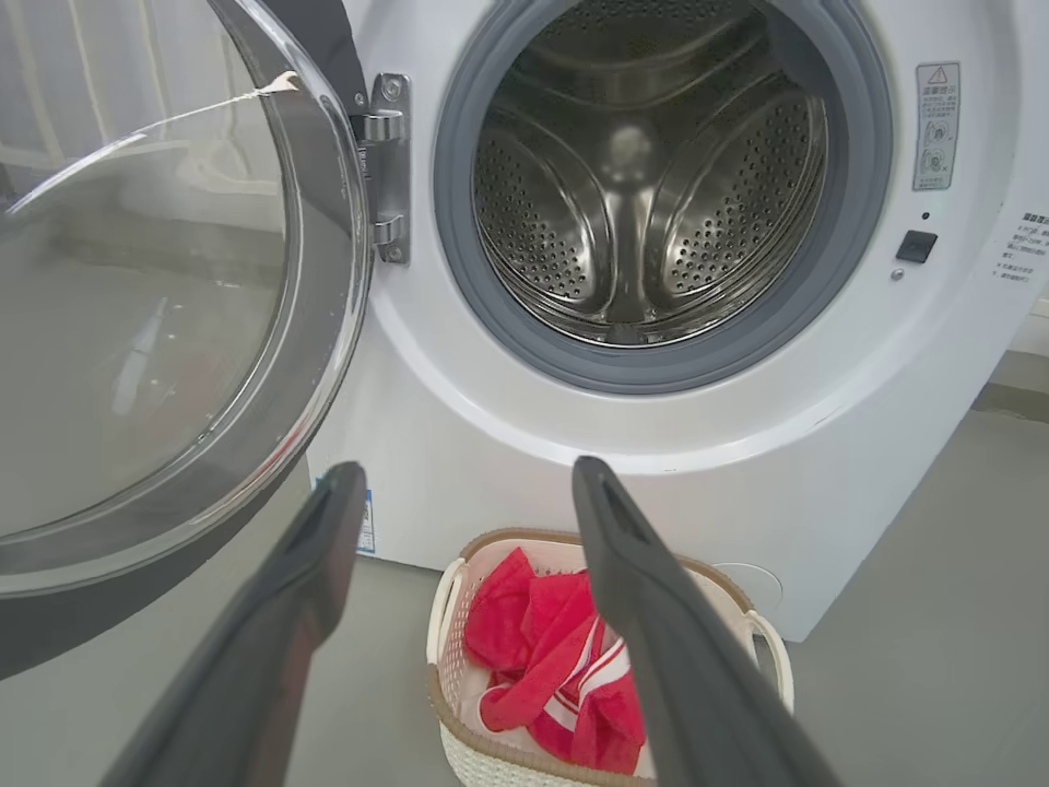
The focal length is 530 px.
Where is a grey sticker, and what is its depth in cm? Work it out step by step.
Location: (936, 125)
Opposite edges: (934, 190), (938, 63)
Apparent span = √((938 - 934)² + (190 - 63)²) = 127 px
Physical span ≈ 8.0 cm
Depth = focal length × physical span / apparent span = 530 × 8.0 / 127 = 33.4 cm
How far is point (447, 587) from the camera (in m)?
0.448
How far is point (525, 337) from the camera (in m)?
0.473
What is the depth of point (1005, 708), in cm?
54.0
